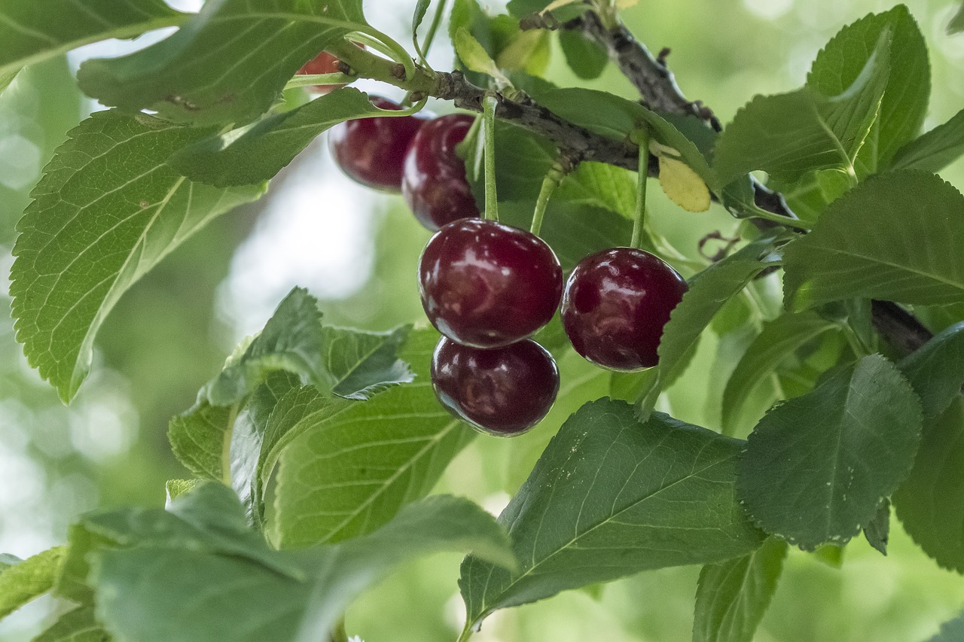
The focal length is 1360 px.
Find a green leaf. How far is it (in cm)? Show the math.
Location: (615, 509)
Opposite edges: (459, 581), (739, 448)
Apparent span = √((739 − 459)² + (581 − 448)²) = 310 px
True span ≈ 4.8 cm
Depth = focal length × true span ÷ apparent span = 1360 × 4.8 ÷ 310 = 21.1 cm
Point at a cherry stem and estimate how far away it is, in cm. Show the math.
Location: (489, 156)
Opposite edges: (489, 95), (491, 220)
Apparent span = √((491 − 489)² + (220 − 95)²) = 125 px
True span ≈ 1.9 cm
Depth = focal length × true span ÷ apparent span = 1360 × 1.9 ÷ 125 = 20.7 cm
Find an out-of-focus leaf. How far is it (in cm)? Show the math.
Location: (100, 233)
Opposite edges: (28, 357), (169, 123)
Apparent span = √((169 − 28)² + (357 − 123)²) = 273 px
True span ≈ 4.6 cm
Depth = focal length × true span ÷ apparent span = 1360 × 4.6 ÷ 273 = 22.9 cm
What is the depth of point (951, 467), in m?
0.23
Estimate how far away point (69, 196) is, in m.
0.22
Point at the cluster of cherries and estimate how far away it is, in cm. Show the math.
Location: (502, 280)
Opposite edges: (306, 65), (615, 369)
Apparent span = √((615 − 306)² + (369 − 65)²) = 433 px
True span ≈ 6.7 cm
Depth = focal length × true span ÷ apparent span = 1360 × 6.7 ÷ 433 = 21.0 cm
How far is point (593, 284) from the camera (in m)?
0.21
